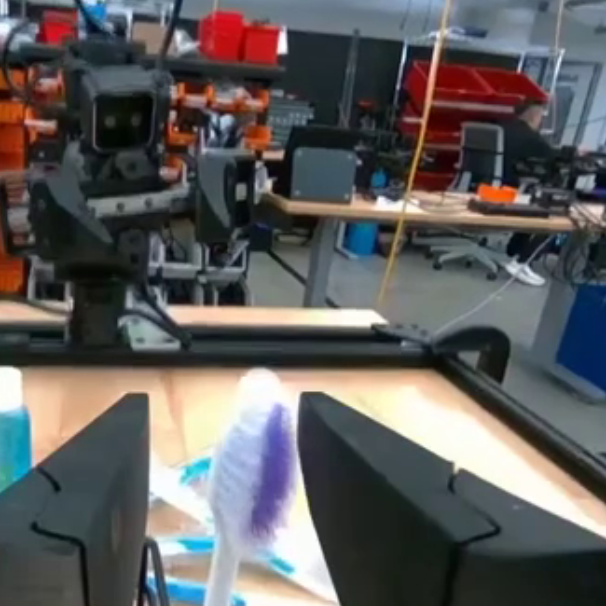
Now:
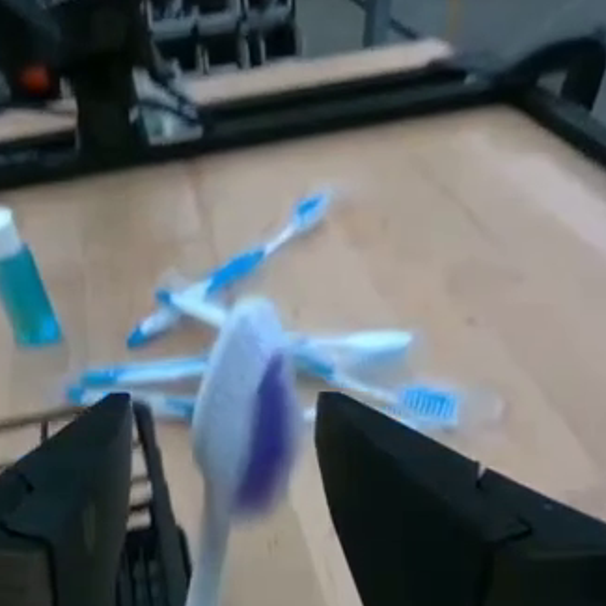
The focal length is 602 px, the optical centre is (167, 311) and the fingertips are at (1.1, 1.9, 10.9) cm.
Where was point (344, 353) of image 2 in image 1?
[304, 554]
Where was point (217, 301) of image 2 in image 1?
[188, 487]
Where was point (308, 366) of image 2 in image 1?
[271, 563]
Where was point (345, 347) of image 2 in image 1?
[306, 549]
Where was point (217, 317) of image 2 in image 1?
[189, 504]
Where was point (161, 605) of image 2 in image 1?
out of view
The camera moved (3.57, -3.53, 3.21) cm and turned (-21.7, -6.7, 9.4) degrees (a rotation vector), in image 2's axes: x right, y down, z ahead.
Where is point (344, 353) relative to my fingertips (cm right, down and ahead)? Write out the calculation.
Match in image 1: (304, 554)
Lens distortion: small
Corrected for the turn = (304, 554) rotated by (21.7, 6.7, -9.4) degrees = (387, 289)
Disparity in y = 289 − 353 = -64 px
Pixels from centre = 289 − 311 = -22 px
Depth = (focal length × move down − pixels from centre × move ahead) ÷ disparity = (602 × (-3.53) − (-22) × 3.21) ÷ (-64) = (-2125.06 − (-70.62)) ÷ (-64) = -2054.44 ÷ (-64) = 32.1 cm
Right of the camera = (x − centre x) × depth ÷ focal length = (344 − 167) × 32.1 ÷ 602 = 9.4 cm
Down from the camera = (y − centre y) × depth ÷ focal length = (353 − 311) × 32.1 ÷ 602 = 2.2 cm
From the fingertips = (right, down, depth) − fingertips = (9.4, 2.2, 32.1) − (1.1, 1.9, 10.9) = (8.3, 0.3, 21.2) cm
Between the fingers? no
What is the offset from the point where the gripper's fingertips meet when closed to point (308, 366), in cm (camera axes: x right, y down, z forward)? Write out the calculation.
Match in image 1: (271, 563)
Lens distortion: small
Corrected for the turn = (271, 563) rotated by (21.7, 6.7, -9.4) degrees = (355, 301)
Disparity in y = 301 − 366 = -65 px
Pixels from centre = 301 − 311 = -10 px
Depth = (focal length × move down − pixels from centre × move ahead) ÷ disparity = (602 × (-3.53) − (-10) × 3.21) ÷ (-65) = (-2125.06 − (-32.1)) ÷ (-65) = -2092.96 ÷ (-65) = 32.2 cm
Right of the camera = (x − centre x) × depth ÷ focal length = (308 − 167) × 32.2 ÷ 602 = 7.5 cm
Down from the camera = (y − centre y) × depth ÷ focal length = (366 − 311) × 32.2 ÷ 602 = 2.9 cm
From the fingertips = (right, down, depth) − fingertips = (7.5, 2.9, 32.2) − (1.1, 1.9, 10.9) = (6.4, 1.0, 21.3) cm
Between the fingers? no
